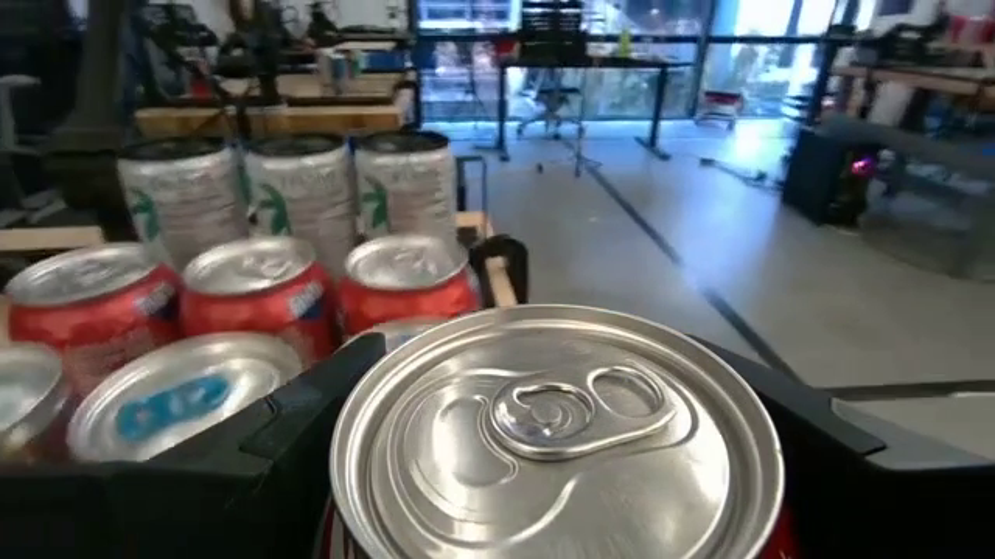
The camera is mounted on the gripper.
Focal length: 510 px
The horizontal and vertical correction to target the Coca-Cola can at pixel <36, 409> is 134 mm to the left and 25 mm down.
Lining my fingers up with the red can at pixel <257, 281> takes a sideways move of 114 mm to the left.
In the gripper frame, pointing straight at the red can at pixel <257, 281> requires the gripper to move down.
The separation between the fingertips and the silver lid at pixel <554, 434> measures 41 mm.
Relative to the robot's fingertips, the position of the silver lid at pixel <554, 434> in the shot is lower.
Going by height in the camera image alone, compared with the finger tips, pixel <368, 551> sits lower.
